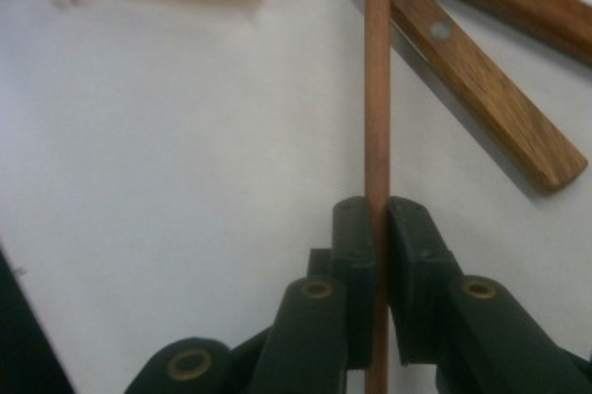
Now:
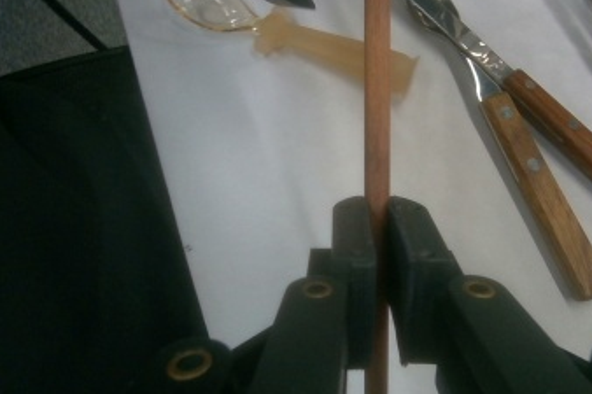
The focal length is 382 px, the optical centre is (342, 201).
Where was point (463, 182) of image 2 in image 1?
[359, 86]
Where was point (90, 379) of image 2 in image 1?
out of view
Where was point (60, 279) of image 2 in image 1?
out of view
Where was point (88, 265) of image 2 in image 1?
out of view
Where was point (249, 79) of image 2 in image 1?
[56, 37]
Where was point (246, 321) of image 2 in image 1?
[112, 344]
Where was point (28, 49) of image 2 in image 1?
out of view
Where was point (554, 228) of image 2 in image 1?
[487, 107]
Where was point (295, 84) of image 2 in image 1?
[116, 27]
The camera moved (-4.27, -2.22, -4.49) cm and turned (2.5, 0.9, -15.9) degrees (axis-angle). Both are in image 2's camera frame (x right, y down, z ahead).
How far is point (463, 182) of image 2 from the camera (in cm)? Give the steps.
Match in image 1: (359, 86)
Lens distortion: small
With the camera's turn undone = (359, 86) rotated by (-2.5, -0.9, 15.9) degrees = (381, 112)
Parallax in x = 381 - 463 = -82 px
Pixels from centre = 381 - 342 = 39 px
Depth = (focal length * move right - pixels from centre * move ahead) / parallax = (382 * (-4.27) - 39 * (-4.49)) / (-82) = (-1631.14 - (-175.11)) / (-82) = -1456.03 / (-82) = 17.8 cm
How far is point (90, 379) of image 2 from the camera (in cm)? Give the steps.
Match in image 1: out of view, so can't triangulate
Depth: about 16.5 cm
